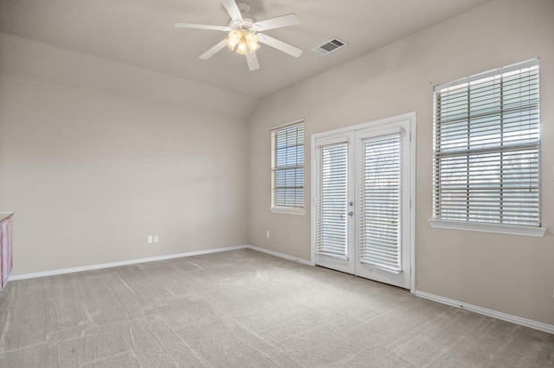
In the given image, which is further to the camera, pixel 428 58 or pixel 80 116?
pixel 80 116

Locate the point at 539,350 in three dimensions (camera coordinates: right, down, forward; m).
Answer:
(2.08, 1.32, 2.27)

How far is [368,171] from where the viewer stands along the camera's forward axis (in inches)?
161

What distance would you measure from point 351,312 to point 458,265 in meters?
1.30

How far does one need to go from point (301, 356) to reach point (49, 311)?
267cm

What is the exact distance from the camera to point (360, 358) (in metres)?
2.18

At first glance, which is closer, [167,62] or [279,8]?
[279,8]

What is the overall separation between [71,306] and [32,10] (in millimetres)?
3216

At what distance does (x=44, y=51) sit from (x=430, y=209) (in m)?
5.38

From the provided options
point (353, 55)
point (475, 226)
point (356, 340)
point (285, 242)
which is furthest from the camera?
point (285, 242)

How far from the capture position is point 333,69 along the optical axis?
15.0 ft

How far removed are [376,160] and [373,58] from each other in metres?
1.42

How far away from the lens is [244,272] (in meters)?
4.51

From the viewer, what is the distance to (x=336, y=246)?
4516mm

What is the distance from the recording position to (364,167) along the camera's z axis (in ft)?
13.6

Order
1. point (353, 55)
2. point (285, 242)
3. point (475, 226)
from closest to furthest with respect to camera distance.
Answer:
point (475, 226), point (353, 55), point (285, 242)

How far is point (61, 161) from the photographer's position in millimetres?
4438

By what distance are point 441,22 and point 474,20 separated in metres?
0.34

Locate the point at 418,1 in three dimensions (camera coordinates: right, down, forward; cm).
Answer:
(145, -187, 296)

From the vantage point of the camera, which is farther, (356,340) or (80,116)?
(80,116)

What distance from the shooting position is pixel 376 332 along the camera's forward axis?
101 inches

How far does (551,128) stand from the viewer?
259 centimetres

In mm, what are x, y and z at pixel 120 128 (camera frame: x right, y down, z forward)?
(-2660, -942, 4967)
